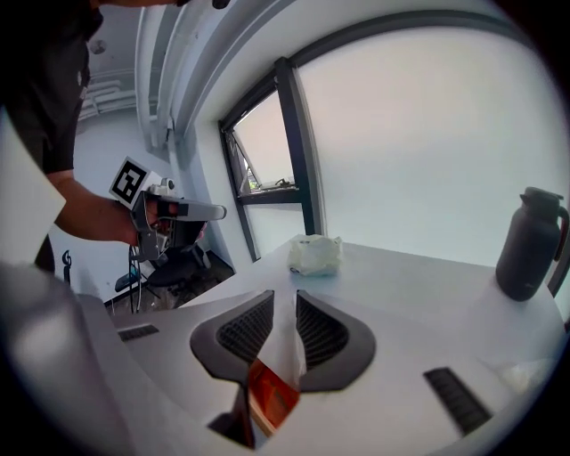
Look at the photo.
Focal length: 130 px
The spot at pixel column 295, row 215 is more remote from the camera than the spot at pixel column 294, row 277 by 66.1 centimetres.
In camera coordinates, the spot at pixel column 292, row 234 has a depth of 110.5 centimetres.
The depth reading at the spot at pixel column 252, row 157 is 124.8 centimetres.
